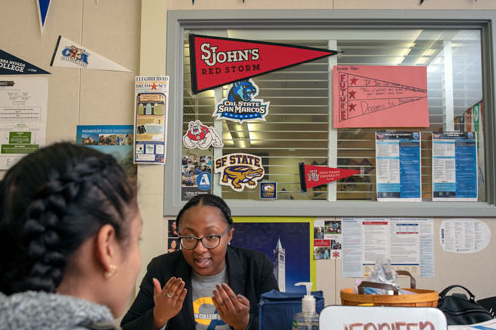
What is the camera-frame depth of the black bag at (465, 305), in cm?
160.4
